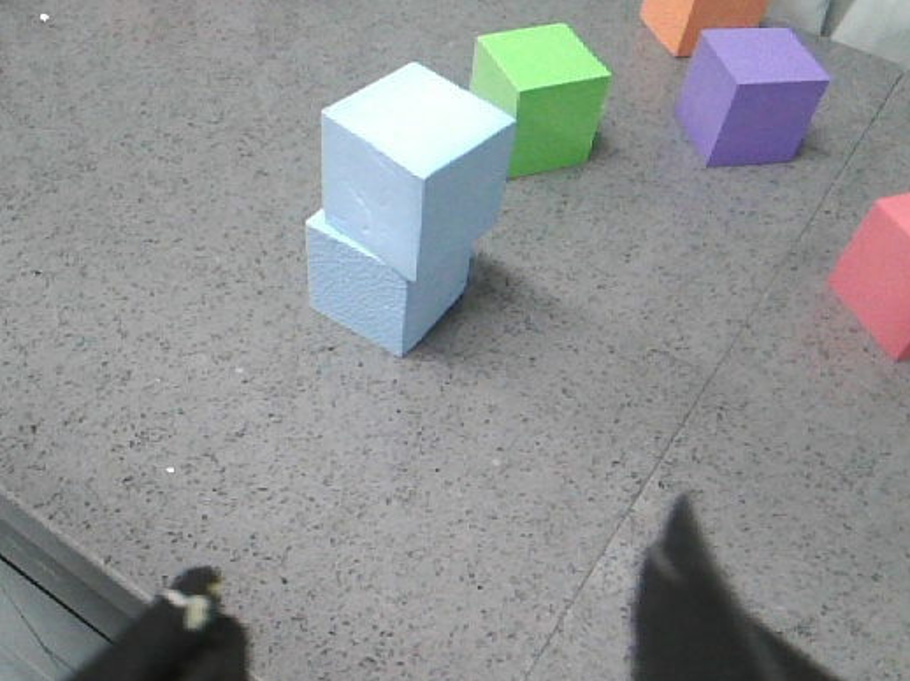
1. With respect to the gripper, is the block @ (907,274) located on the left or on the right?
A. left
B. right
B
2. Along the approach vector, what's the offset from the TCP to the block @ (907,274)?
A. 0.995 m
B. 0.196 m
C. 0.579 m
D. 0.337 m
D
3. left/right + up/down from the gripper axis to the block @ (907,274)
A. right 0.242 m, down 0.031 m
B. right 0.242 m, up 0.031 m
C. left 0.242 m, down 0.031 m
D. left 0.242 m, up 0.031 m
A
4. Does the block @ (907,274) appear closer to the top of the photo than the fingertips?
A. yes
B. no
A
